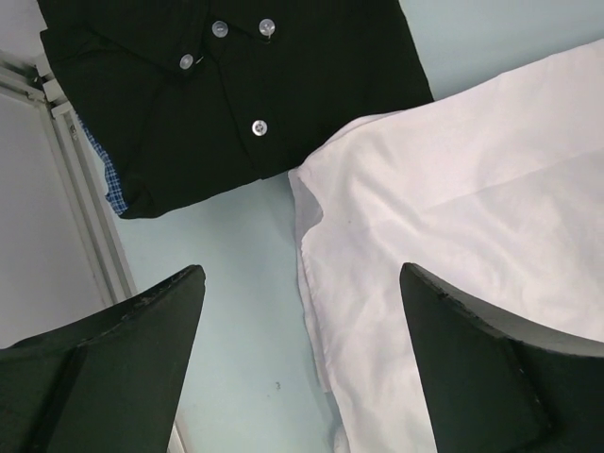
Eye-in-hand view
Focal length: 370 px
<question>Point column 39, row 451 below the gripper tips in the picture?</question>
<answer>yes</answer>
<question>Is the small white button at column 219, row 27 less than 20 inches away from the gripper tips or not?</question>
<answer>yes</answer>
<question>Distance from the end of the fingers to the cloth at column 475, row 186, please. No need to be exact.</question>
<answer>23 centimetres</answer>
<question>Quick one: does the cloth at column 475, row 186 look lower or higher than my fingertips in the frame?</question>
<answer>higher</answer>
